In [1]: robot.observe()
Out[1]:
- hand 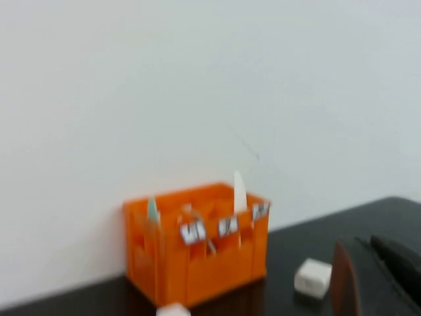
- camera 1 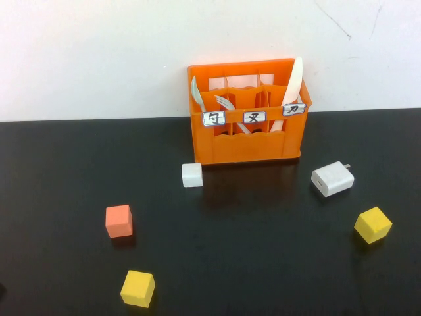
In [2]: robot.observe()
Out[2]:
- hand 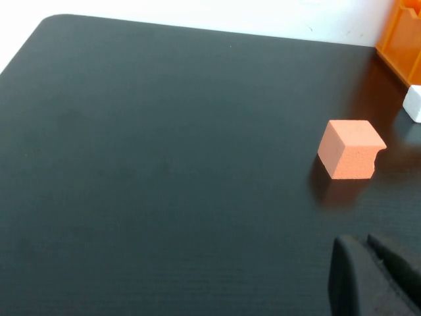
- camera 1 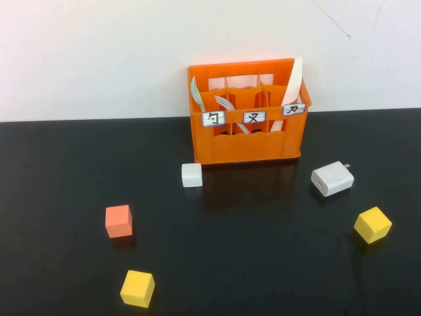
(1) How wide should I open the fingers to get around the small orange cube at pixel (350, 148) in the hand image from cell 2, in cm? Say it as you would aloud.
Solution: Five centimetres
